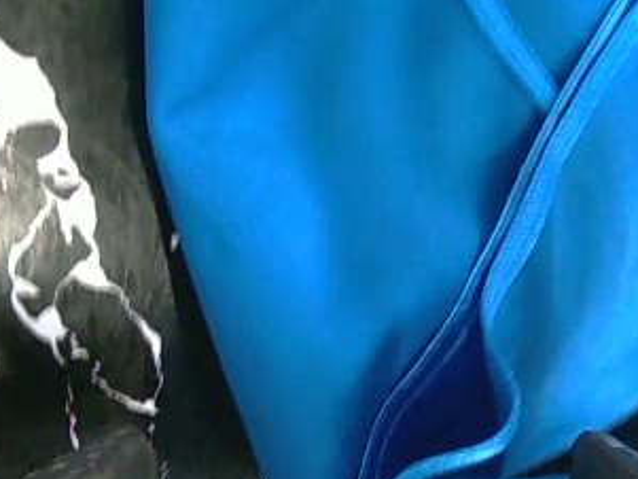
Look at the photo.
From where this photo was taken, how far away is the spot at pixel 3,41? Close to 5.8 inches.
Is the spot at pixel 535,448 farther from the camera than the spot at pixel 147,467? Reply YES or NO. YES
i need the depth for the spot at pixel 54,87 Maybe 6.0 inches.
Looking at this photo, what's the depth of the spot at pixel 363,107? The depth is 7.3 inches.
Depth reading at the spot at pixel 486,350? Estimated at 7.6 inches.
For this image, determine the depth of the spot at pixel 170,282. It's 6.6 inches away.
